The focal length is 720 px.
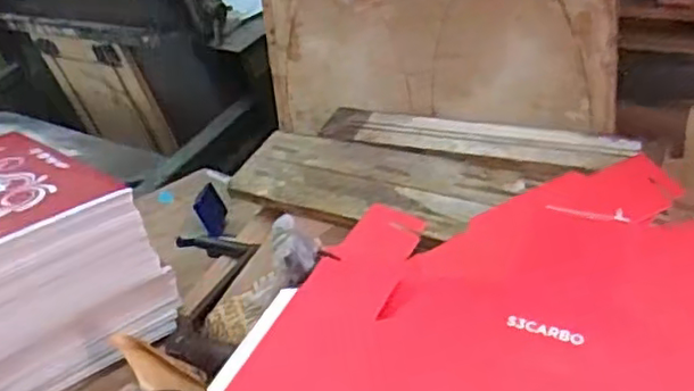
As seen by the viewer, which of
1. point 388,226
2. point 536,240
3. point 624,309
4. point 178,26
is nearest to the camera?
point 624,309

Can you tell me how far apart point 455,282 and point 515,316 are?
6.6 centimetres

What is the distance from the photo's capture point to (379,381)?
1.989ft

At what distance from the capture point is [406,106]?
0.904 metres

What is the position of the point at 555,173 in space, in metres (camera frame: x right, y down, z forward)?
(0.210, -0.022, 0.717)

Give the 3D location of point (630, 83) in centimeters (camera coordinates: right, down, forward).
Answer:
(32.1, -12.7, 80.3)

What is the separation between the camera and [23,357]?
0.672m

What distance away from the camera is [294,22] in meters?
0.938

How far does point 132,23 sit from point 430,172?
0.887 m

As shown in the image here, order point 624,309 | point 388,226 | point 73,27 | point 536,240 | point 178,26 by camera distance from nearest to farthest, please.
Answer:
1. point 624,309
2. point 536,240
3. point 388,226
4. point 178,26
5. point 73,27

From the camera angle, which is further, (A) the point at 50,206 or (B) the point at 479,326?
(A) the point at 50,206

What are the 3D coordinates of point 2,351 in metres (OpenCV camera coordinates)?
(-0.310, 0.141, 0.653)

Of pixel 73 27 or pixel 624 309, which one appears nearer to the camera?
pixel 624 309

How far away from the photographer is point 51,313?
2.237 feet

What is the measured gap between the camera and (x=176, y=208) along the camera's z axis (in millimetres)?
1047

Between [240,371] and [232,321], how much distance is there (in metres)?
0.110

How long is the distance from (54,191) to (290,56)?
1.193 feet

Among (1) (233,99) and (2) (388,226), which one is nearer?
(2) (388,226)

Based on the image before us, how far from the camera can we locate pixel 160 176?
125.9 cm

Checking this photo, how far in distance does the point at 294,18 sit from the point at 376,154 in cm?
23.4

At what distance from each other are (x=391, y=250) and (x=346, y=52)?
0.321 metres

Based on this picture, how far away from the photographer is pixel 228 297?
2.391 feet

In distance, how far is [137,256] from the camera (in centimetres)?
72.5
